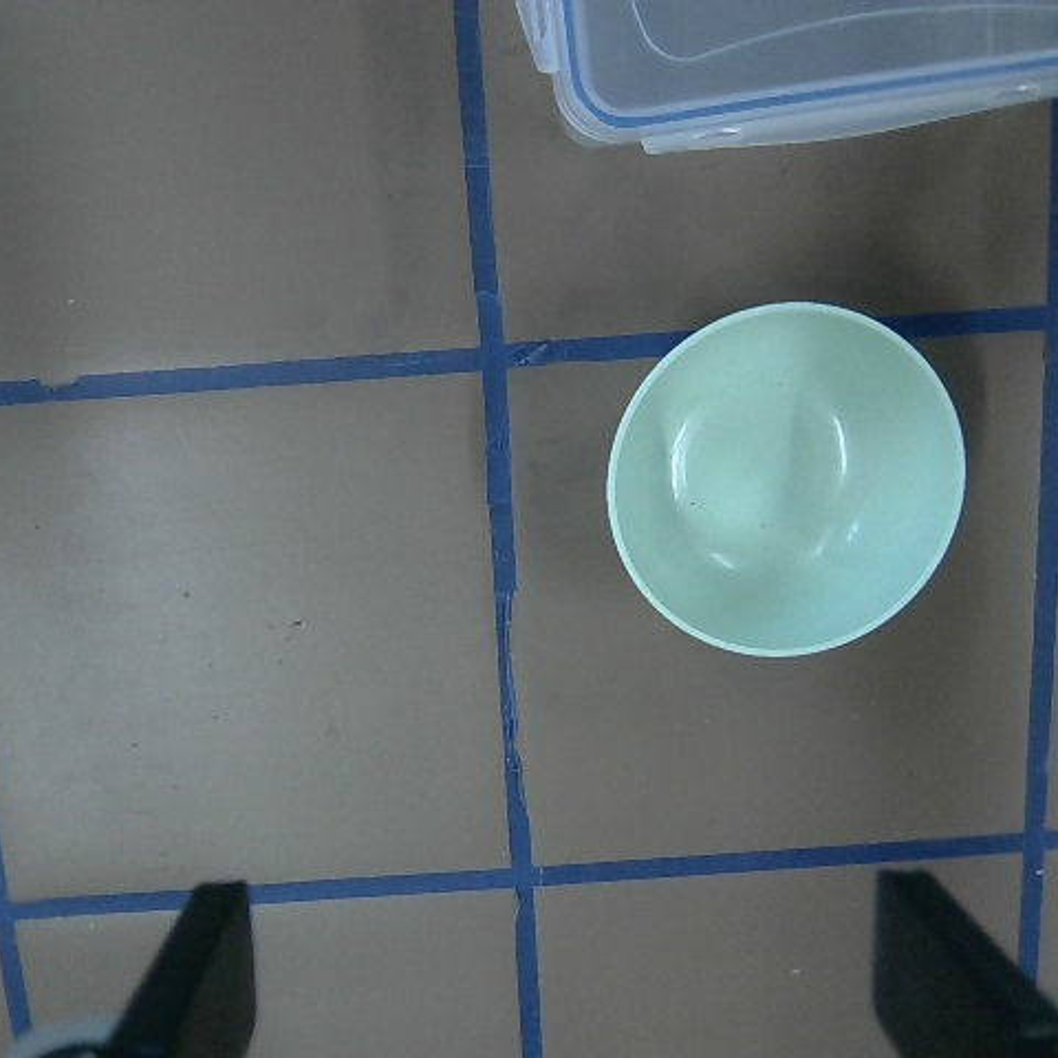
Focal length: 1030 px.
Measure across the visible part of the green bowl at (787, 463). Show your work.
True span ≈ 13.6 cm
Opposite edges: (657, 608), (914, 351)
Apparent span = √((914 - 657)² + (608 - 351)²) = 363 px
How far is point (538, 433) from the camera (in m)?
0.442
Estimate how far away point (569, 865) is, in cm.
48.1
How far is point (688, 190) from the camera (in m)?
0.422
